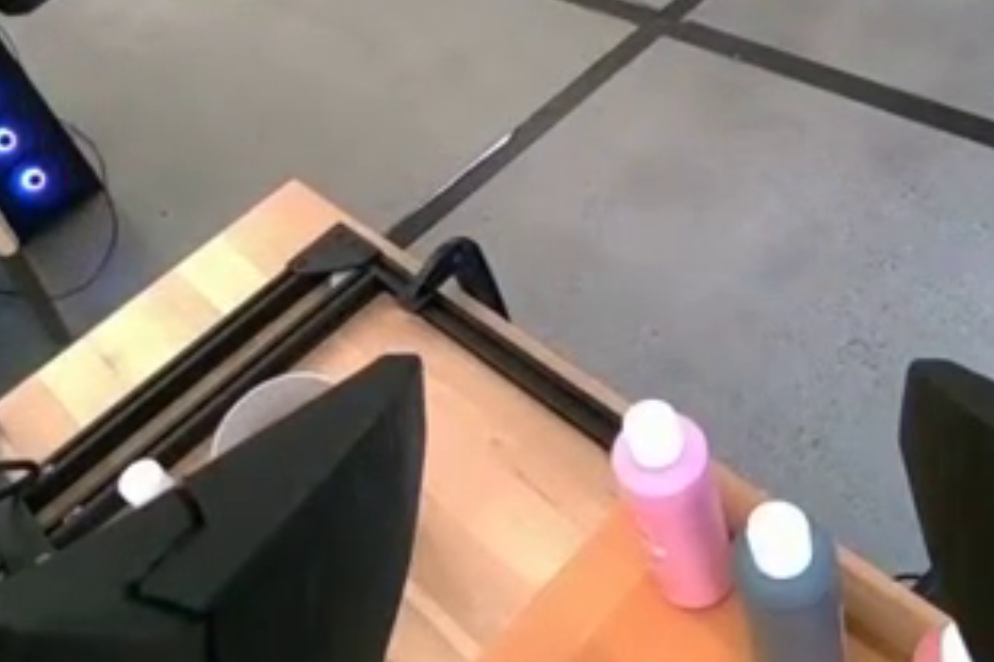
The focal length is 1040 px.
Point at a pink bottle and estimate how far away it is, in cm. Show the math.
Location: (663, 446)
Edge pixels: (630, 514), (717, 494)
Span in the image = √((717 - 630)² + (514 - 494)²) = 89 px
Actual span ≈ 4.6 cm
Distance = focal length × actual span / span in the image = 1040 × 4.6 / 89 = 53.8 cm
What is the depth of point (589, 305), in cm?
191.8
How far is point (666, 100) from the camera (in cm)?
229.5
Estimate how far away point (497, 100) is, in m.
2.424
